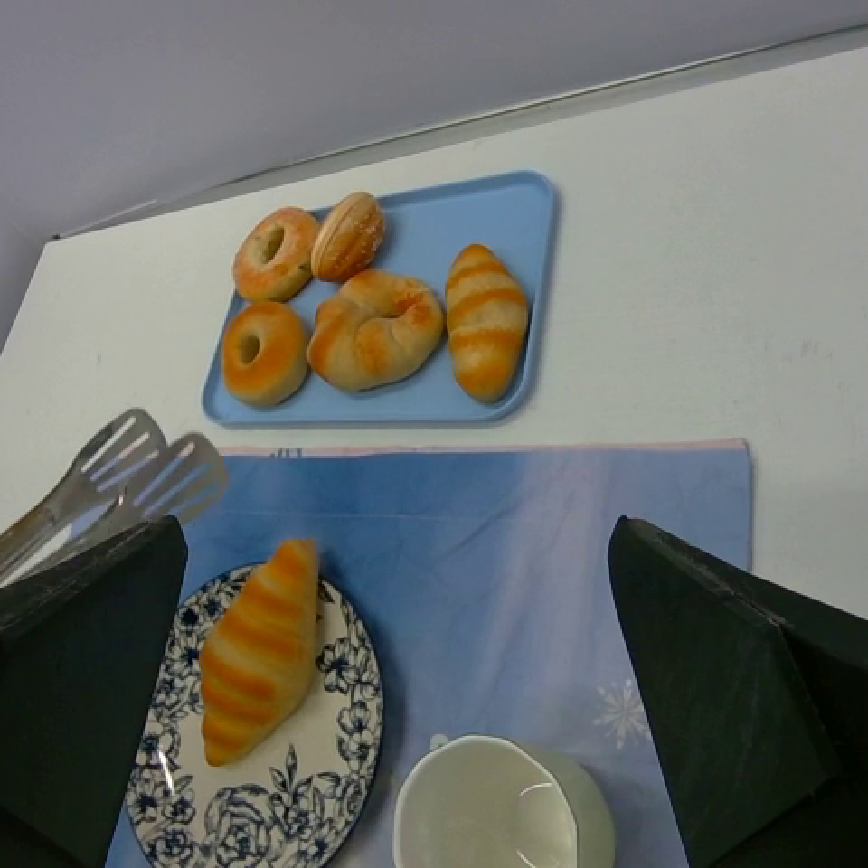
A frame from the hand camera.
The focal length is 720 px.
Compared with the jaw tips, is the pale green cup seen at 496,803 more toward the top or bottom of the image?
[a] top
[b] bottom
b
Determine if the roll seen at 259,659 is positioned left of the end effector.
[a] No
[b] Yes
b
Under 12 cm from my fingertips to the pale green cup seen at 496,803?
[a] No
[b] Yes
a
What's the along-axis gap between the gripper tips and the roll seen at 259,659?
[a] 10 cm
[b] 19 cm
a
